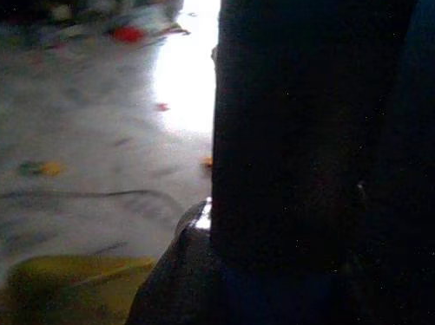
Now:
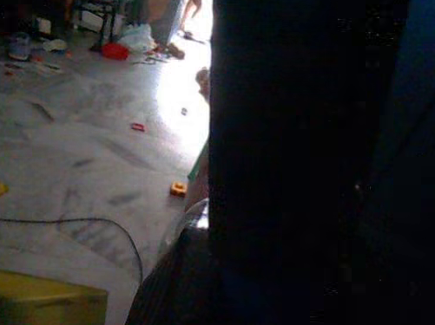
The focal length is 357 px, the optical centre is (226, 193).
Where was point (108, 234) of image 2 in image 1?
[157, 203]
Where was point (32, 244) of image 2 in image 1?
[94, 214]
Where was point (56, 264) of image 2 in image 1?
[117, 230]
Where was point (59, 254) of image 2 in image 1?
[118, 222]
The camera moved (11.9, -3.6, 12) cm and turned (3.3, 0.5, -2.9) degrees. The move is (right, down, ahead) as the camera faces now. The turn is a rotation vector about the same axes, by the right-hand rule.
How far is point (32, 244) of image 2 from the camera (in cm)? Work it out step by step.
In image 1: (94, 214)
Lens distortion: small
Corrected for the turn = (94, 214) rotated by (-3.3, -0.5, 2.9) degrees = (88, 228)
Parallax in x = 88 - 32 = 56 px
Pixels from centre = 88 - 226 = -138 px
Depth = (focal length · move right - pixels from centre · move ahead) / parallax = (357 · 11.9 - (-138) · 12) / 56 = (4248.3 - (-1656)) / 56 = 5904.3 / 56 = 105.4 cm
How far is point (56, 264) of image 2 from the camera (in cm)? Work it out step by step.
In image 1: (117, 230)
Lens distortion: small
Corrected for the turn = (117, 230) rotated by (-3.3, -0.5, 2.9) degrees = (111, 245)
Parallax in x = 111 - 56 = 55 px
Pixels from centre = 111 - 226 = -115 px
Depth = (focal length · move right - pixels from centre · move ahead) / parallax = (357 · 11.9 - (-115) · 12) / 55 = (4248.3 - (-1380)) / 55 = 5628.3 / 55 = 102.3 cm
